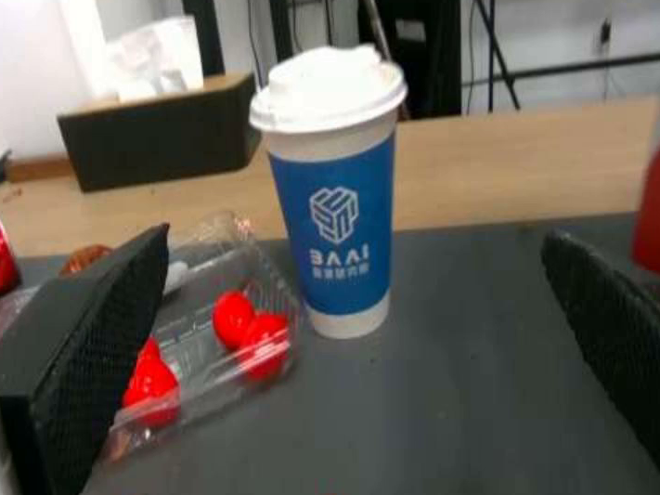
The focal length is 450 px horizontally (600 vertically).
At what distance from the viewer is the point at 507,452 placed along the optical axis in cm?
21.4

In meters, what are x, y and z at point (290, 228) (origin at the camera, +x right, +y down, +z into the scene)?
(-0.024, -0.008, 0.270)

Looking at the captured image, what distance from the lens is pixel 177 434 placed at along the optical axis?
0.247 m

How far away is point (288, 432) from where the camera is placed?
23.9 cm

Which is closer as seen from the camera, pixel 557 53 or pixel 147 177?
pixel 147 177

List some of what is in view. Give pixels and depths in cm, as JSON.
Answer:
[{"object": "blue white-lidded paper cup", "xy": [333, 191], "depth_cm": 24.2}]

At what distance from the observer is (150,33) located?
1.751 feet

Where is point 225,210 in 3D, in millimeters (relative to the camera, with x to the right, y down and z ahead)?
(-110, -29, 464)

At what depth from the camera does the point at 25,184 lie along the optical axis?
620 millimetres

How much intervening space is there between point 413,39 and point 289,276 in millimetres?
2151

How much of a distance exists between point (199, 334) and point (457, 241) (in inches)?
7.86

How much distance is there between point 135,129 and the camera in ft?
1.715

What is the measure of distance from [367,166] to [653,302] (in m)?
0.162

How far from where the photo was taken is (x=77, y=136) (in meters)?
0.530

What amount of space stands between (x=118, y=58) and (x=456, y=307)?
47.6 cm

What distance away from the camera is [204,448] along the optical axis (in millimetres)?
239

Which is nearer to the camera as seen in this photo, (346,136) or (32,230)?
(346,136)
